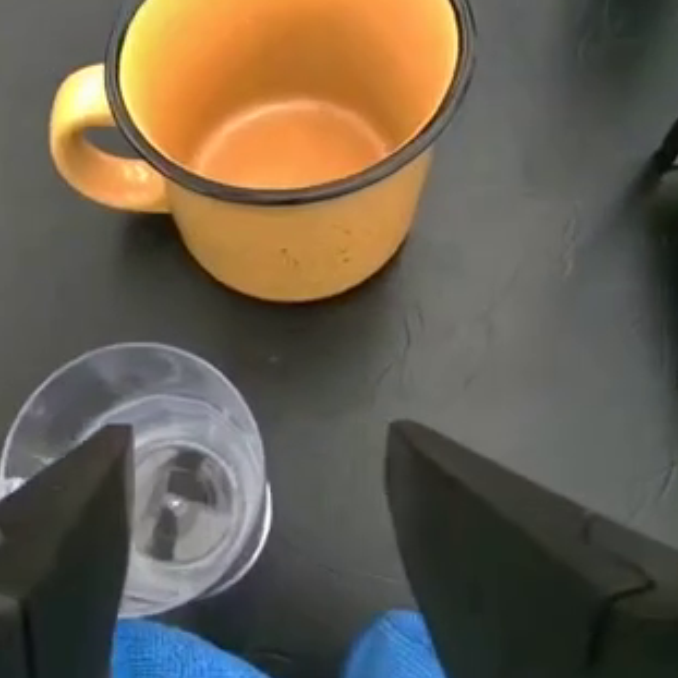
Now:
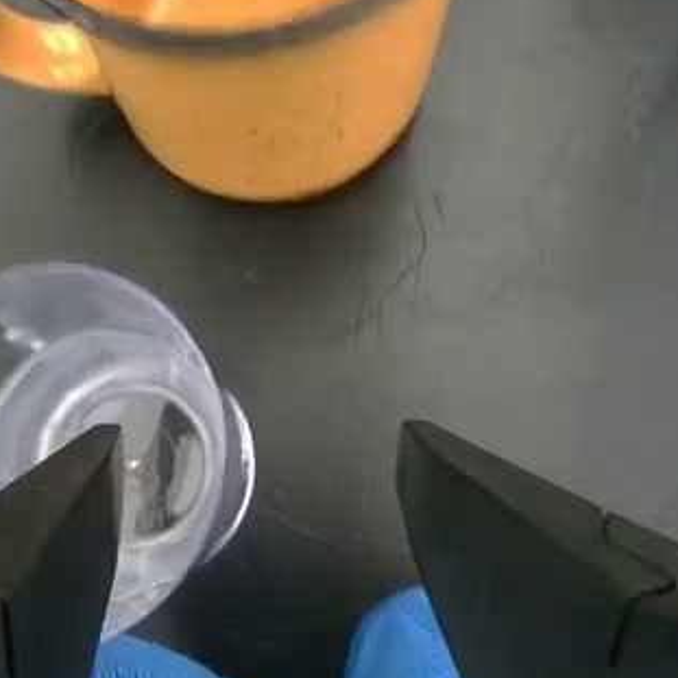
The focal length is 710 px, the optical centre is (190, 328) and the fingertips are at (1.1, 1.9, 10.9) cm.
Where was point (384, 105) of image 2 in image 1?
[380, 240]
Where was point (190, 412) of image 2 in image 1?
[223, 464]
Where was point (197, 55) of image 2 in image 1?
[250, 206]
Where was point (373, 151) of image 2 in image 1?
[370, 269]
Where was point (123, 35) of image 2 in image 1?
[193, 185]
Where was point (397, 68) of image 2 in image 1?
[391, 215]
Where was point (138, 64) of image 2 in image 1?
[200, 203]
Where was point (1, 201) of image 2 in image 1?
[69, 288]
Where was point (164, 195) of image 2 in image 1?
[206, 293]
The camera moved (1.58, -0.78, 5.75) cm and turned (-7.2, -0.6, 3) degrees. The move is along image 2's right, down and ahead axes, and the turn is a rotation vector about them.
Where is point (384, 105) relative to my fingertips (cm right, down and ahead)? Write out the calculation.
In image 1: (380, 240)
Lens distortion: small
Without the rotation = (380, 240) rotated by (7.2, 0.6, -3) degrees = (385, 137)
Shift in y = 137 − 105 = 32 px
Pixels from centre = 137 − 328 = -191 px
Depth = (focal length × move down − pixels from centre × move ahead) / shift = (710 × (-0.78) − (-191) × 5.75) / 32 = (-553.8 − (-1098.25)) / 32 = 544.45 / 32 = 17.0 cm
Right of the camera = (x − centre x) × depth / focal length = (384 − 190) × 17.0 / 710 = 4.6 cm
Down from the camera = (y − centre y) × depth / focal length = (105 − 328) × 17.0 / 710 = -5.3 cm
From the fingertips = (right, down, depth) − fingertips = (4.6, -5.3, 17.0) − (1.1, 1.9, 10.9) = (3.5, -7.2, 6.1) cm
Between the fingers? no
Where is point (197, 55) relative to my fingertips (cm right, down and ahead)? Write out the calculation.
In image 1: (250, 206)
Lens distortion: small
Without the rotation = (250, 206) rotated by (7.2, 0.6, -3) degrees = (250, 108)
Shift in x = 250 − 197 = 53 px
Pixels from centre = 250 − 190 = 60 px
Depth = (focal length × move right − pixels from centre × move ahead) / shift = (710 × 1.58 − 60 × 5.75) / 53 = (1121.8 − 345) / 53 = 776.8 / 53 = 14.7 cm
Right of the camera = (x − centre x) × depth / focal length = (197 − 190) × 14.7 / 710 = 0.1 cm
Down from the camera = (y − centre y) × depth / focal length = (55 − 328) × 14.7 / 710 = -5.7 cm
From the fingertips = (right, down, depth) − fingertips = (0.1, -5.7, 14.7) − (1.1, 1.9, 10.9) = (-1.0, -7.6, 3.8) cm
Between the fingers? no
